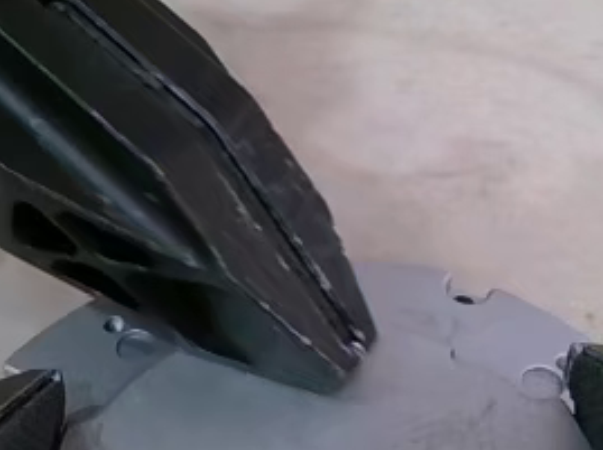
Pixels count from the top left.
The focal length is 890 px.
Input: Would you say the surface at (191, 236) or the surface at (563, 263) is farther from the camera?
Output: the surface at (563, 263)
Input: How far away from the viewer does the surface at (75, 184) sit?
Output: Estimated at 3.6 inches.
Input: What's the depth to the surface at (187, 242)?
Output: Around 3.7 inches.
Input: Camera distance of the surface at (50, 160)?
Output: It's about 3.6 inches away.
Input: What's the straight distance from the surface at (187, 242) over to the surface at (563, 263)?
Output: 4.3 inches or so.
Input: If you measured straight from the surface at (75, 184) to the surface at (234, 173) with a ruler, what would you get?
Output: It's about 0.7 inches.
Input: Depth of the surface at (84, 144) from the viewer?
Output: I'd say 3.7 inches.
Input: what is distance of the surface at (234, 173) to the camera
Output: The surface at (234, 173) sits about 3.9 inches away.
